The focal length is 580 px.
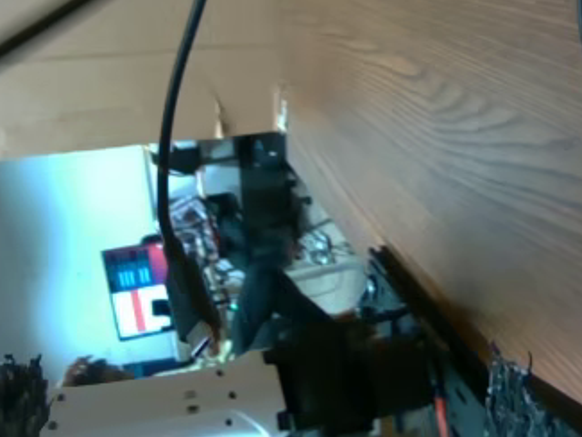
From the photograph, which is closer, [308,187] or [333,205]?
[333,205]

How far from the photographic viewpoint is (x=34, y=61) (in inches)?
32.89

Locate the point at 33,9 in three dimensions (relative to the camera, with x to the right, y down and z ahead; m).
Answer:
(-0.370, -0.299, 0.803)

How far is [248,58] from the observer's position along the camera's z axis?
918 millimetres

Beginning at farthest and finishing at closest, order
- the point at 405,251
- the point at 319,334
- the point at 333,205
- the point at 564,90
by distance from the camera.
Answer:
1. the point at 333,205
2. the point at 405,251
3. the point at 319,334
4. the point at 564,90

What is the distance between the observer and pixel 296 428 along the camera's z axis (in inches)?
16.98

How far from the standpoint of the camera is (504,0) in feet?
1.193

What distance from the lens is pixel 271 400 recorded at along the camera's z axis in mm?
424

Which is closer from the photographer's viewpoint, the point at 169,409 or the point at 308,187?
the point at 169,409

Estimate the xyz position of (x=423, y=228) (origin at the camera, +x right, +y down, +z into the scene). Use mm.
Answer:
(119, 8, 532)

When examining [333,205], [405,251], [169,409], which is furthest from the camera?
[333,205]

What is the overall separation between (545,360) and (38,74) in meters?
0.773

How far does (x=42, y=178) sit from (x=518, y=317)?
12.665 feet

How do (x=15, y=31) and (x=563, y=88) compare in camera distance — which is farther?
(x=15, y=31)

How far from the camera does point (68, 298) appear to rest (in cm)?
415.7

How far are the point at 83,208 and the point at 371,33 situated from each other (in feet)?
12.138

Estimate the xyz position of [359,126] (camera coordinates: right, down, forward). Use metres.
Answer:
(0.075, -0.103, 0.643)

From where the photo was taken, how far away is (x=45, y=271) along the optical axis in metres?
4.045

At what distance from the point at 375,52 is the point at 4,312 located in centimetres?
418.9

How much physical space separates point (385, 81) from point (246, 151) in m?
2.987

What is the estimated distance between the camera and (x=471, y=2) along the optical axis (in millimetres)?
396

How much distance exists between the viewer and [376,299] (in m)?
0.598

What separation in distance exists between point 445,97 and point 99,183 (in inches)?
147.34
